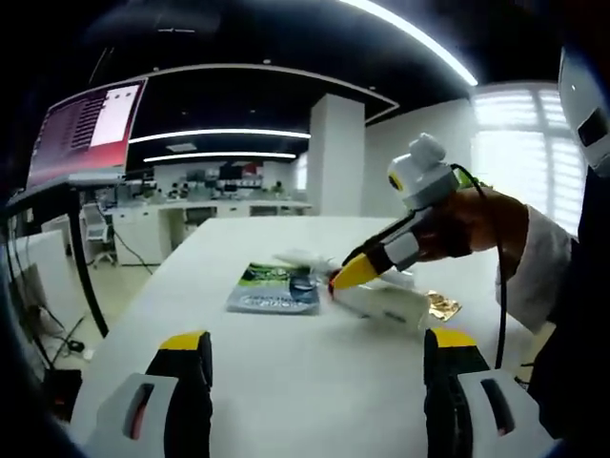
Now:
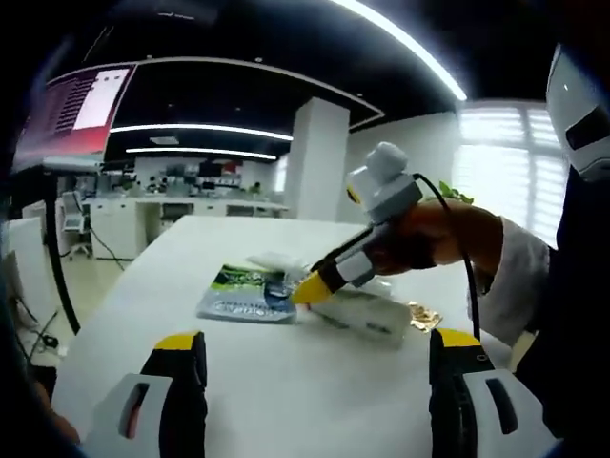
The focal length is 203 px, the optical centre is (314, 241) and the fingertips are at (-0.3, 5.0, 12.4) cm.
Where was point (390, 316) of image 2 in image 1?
[408, 306]
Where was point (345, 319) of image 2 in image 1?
[366, 308]
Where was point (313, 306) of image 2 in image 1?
[336, 297]
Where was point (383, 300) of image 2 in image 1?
[401, 290]
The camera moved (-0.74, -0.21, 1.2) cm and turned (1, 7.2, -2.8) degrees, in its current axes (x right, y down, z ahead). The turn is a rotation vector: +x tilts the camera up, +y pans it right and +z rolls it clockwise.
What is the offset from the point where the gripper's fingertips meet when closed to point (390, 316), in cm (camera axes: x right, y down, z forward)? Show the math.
In image 1: (408, 306)
Lens distortion: too large to triangulate
Estimated depth: about 18.6 cm
Right of the camera: about 7.7 cm
Down from the camera: about 7.6 cm
Offset = (right, down, depth) - fingertips = (7.7, 7.6, 18.6) - (-0.3, 5.0, 12.4) = (8.0, 2.6, 6.2) cm
Would the fingertips close on that exact spot? no
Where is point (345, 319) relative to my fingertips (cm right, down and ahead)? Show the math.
In image 1: (366, 308)
Lens distortion: too large to triangulate
Estimated depth: about 21.3 cm
Right of the camera: about 3.5 cm
Down from the camera: about 8.7 cm
Offset = (right, down, depth) - fingertips = (3.5, 8.7, 21.3) - (-0.3, 5.0, 12.4) = (3.8, 3.7, 8.9) cm
Would the fingertips close on that exact spot? no
